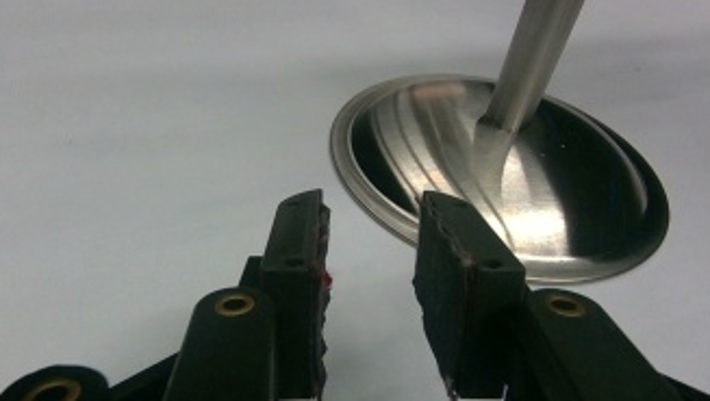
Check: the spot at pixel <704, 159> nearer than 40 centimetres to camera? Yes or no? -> Yes
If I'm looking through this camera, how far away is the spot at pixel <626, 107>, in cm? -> Maybe 27.7 centimetres.
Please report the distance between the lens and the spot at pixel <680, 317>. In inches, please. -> It's roughly 6.5 inches from the lens.
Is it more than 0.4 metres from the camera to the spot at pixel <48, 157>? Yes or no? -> No
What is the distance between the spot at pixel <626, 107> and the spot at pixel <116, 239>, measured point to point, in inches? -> They're about 10.7 inches apart.
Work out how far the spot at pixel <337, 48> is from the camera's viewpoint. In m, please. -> 0.294 metres from the camera.
